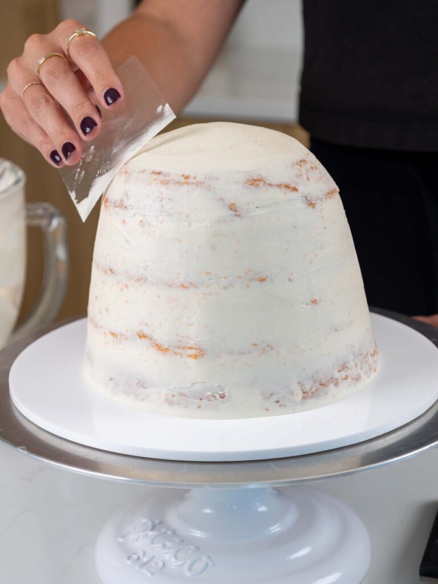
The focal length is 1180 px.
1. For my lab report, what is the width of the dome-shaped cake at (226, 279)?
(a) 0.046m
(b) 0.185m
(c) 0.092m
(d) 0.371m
b
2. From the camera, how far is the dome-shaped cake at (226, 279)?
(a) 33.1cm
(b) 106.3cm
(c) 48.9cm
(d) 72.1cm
d
